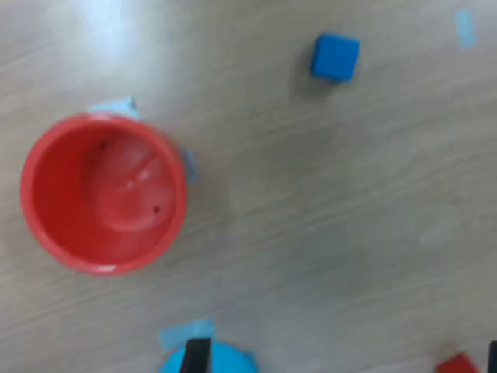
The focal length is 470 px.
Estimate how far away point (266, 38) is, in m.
0.333
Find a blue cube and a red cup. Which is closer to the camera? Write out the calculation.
Blue cube: at (335, 57), depth ≈ 31.1 cm
Red cup: at (104, 184), depth ≈ 34.5 cm
Comparison: 31.1 < 34.5
Closer to the camera: blue cube
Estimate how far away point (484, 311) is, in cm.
37.6
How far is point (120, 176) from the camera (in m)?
0.345
